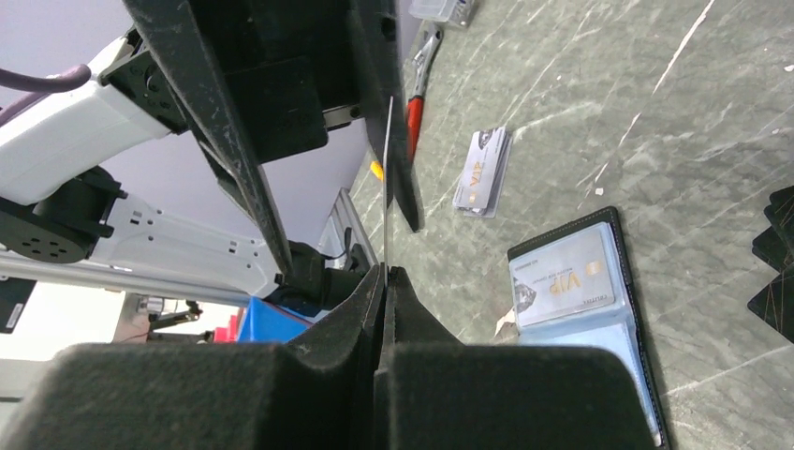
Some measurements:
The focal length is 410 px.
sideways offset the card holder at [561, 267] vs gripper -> From here, 12.4 centimetres to the right.
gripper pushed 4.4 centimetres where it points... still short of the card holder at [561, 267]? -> yes
